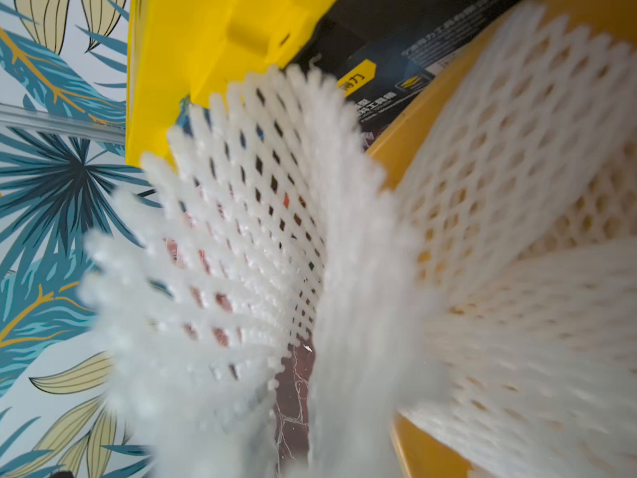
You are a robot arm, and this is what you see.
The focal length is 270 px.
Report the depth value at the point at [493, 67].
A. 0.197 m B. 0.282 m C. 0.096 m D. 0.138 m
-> C
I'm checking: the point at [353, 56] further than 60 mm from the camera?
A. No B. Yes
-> B
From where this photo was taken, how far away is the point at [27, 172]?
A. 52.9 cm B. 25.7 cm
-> A
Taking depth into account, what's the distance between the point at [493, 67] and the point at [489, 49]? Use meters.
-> 0.007 m
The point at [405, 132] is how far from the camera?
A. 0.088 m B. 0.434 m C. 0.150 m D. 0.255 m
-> C
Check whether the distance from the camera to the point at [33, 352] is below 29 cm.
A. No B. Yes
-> A
